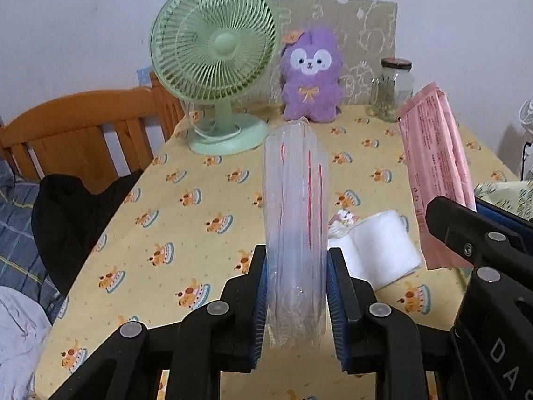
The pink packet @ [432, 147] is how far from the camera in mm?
130
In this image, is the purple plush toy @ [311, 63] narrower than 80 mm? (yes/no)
No
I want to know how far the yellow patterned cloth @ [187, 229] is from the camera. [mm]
366
